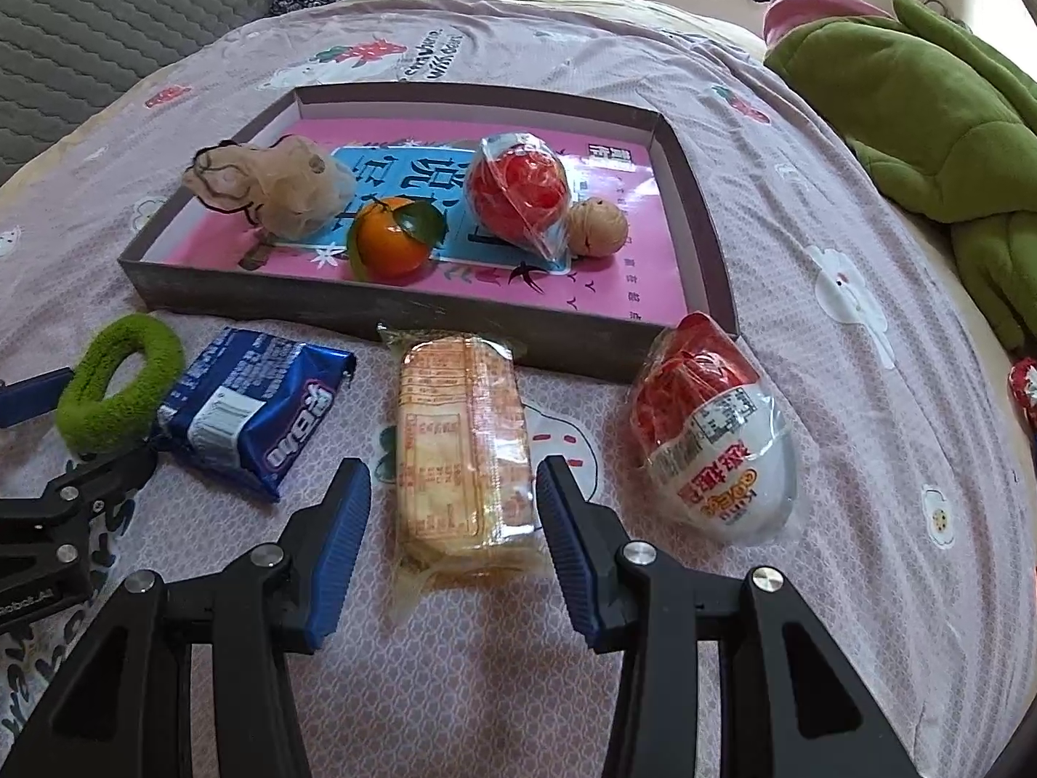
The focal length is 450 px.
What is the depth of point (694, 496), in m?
0.11
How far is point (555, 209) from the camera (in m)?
0.19
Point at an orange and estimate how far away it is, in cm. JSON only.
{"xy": [389, 253], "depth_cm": 18.5}
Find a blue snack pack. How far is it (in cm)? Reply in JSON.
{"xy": [252, 398], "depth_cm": 13.7}
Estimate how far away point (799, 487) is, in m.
0.10
